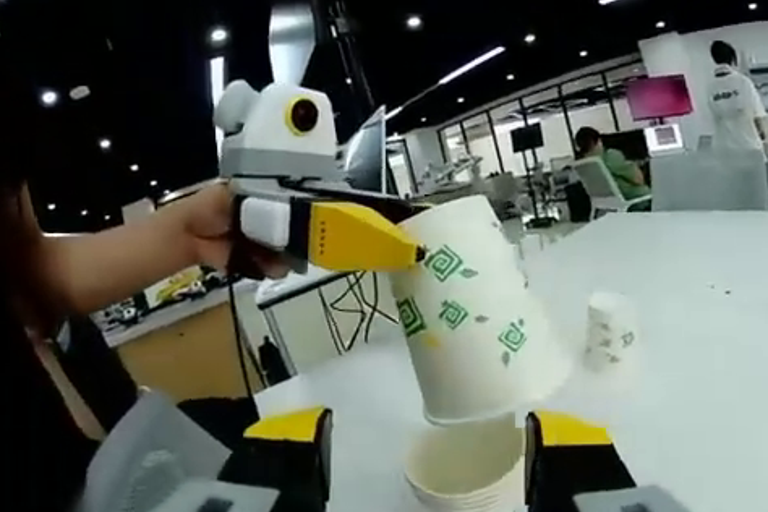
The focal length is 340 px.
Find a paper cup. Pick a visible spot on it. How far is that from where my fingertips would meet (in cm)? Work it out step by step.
Where the fingertips would meet: at (455, 386), depth ≈ 12.8 cm
Paper cup: at (486, 354), depth ≈ 12.1 cm
Forward = object depth - fingertip depth = 12.1 - 12.8 = -0.7 cm
Right of the fingertips ≈ 1.1 cm
Down from the fingertips ≈ -1.6 cm
Distance = sqrt(forward^2 + right^2 + down^2) = sqrt((-0.7)^2 + 1.1^2 + (-1.6)^2) = 2.1 cm
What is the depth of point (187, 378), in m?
1.413
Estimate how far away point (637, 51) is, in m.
3.857
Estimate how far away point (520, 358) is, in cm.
12.1
